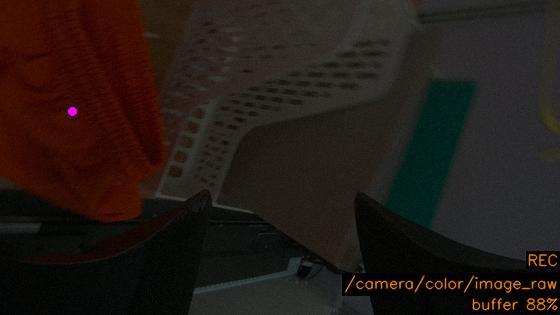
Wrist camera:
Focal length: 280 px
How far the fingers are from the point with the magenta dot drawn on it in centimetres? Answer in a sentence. I estimate 22.6 centimeters.
